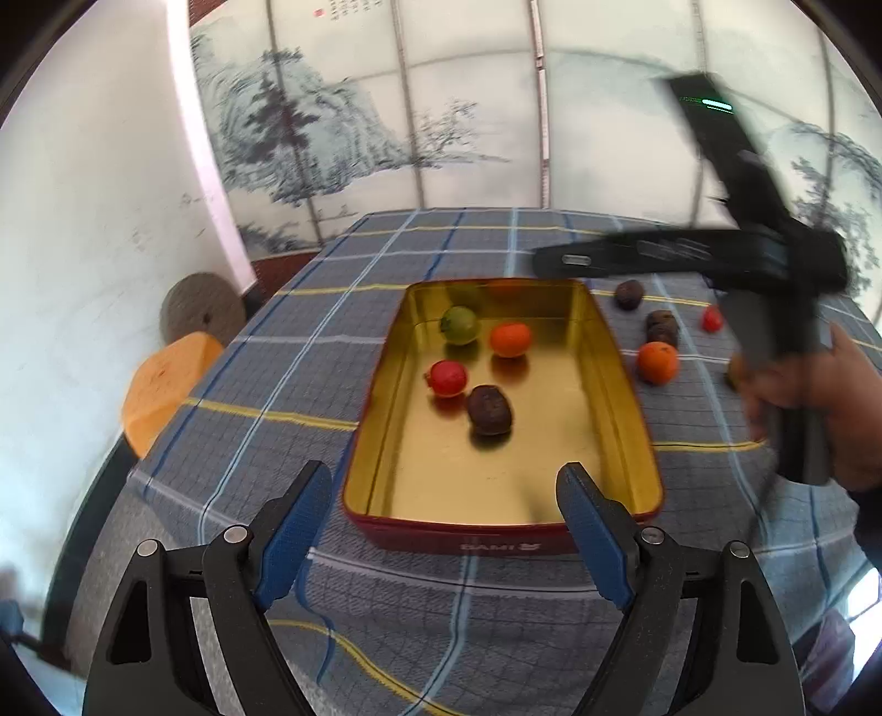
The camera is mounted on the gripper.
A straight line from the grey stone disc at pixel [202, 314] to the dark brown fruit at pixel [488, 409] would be 156 centimeters long.
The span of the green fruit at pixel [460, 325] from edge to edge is 4 centimeters.
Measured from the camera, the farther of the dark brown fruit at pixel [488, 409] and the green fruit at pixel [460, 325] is the green fruit.
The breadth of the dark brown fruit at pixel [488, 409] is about 3 centimeters.
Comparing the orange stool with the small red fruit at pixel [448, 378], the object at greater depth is the orange stool.
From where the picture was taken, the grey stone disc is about 126 centimeters away.
